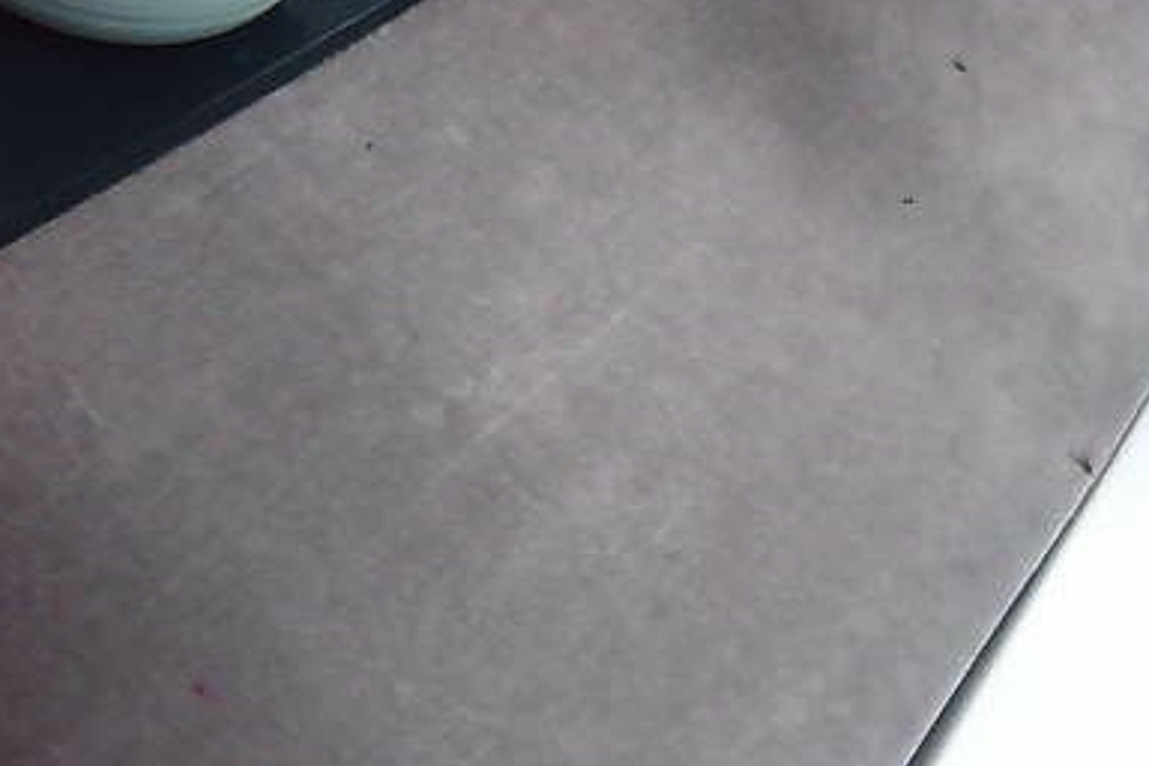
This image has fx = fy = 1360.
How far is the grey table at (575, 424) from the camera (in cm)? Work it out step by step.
Real size ≈ 25.7 cm
Edge pixels: (164, 159), (959, 671)
Size in pixels = √((959 − 164)² + (671 − 159)²) = 946 px
Depth = focal length × real size / size in pixels = 1360 × 25.7 / 946 = 36.9 cm
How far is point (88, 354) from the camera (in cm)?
32.6
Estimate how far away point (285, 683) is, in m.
0.314
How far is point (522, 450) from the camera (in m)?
0.363
